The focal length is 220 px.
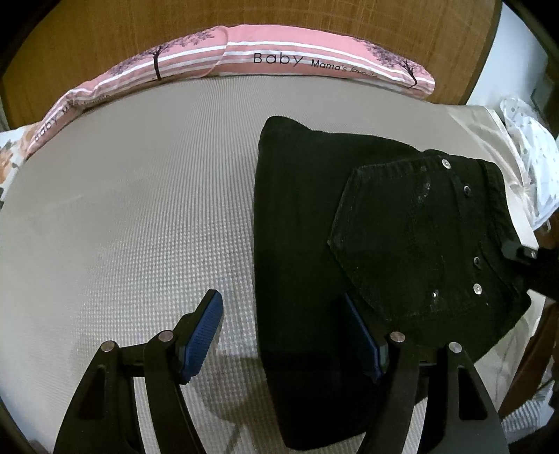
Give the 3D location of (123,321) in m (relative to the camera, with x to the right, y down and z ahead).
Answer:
(-0.109, 0.060, 0.112)

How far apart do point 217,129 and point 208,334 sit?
0.224 m

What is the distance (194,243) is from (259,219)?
2.19 inches

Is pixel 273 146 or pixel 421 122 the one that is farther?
pixel 421 122

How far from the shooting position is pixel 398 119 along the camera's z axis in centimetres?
29.9

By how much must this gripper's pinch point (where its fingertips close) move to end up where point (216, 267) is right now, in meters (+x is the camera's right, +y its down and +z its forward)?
(-0.043, -0.014, 0.011)

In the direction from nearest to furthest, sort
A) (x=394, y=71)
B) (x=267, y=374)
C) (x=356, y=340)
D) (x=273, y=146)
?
(x=356, y=340)
(x=267, y=374)
(x=273, y=146)
(x=394, y=71)

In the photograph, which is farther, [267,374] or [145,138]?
[145,138]

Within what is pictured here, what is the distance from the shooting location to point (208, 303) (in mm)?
97

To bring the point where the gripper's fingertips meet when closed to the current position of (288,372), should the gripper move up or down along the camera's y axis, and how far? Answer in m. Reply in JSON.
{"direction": "down", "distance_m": 0.035}

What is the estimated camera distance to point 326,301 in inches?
4.21

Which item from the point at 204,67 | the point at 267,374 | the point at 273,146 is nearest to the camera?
the point at 267,374

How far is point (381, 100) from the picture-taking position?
1.101 ft

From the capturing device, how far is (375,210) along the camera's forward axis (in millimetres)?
121

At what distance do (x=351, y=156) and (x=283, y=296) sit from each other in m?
0.102

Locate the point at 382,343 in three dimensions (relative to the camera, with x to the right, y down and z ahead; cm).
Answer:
(3.7, 3.9, 6.5)

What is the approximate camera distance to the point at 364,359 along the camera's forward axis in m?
0.070

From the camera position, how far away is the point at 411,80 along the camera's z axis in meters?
0.353

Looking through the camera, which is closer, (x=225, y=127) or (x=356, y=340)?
(x=356, y=340)

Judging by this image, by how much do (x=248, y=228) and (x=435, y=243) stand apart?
0.134 meters

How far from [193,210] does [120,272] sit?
7.8 centimetres

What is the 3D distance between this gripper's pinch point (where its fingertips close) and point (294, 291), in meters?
0.022

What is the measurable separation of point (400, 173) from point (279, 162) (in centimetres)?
8.5

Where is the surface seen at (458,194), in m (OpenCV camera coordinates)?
(0.139, -0.033, 0.122)

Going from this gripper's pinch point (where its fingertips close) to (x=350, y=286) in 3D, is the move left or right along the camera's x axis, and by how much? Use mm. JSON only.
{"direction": "right", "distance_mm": 38}

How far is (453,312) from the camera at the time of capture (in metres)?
0.097

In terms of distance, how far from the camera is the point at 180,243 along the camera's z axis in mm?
147
